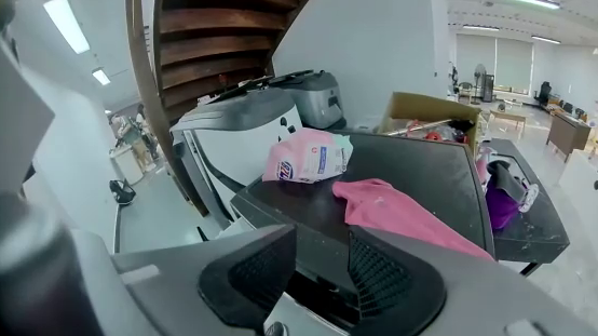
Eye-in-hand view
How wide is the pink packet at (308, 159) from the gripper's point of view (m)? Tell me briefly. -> The pink packet at (308, 159) is roughly 0.134 metres across.
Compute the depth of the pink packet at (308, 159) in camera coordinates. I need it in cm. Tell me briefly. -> In this image, the depth of the pink packet at (308, 159) is roughly 37.2 centimetres.
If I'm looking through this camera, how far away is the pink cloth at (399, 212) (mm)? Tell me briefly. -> The distance from the camera to the pink cloth at (399, 212) is 280 millimetres.
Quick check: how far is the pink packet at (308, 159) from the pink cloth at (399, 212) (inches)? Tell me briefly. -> Between the pink packet at (308, 159) and the pink cloth at (399, 212), the distance is 8.8 inches.
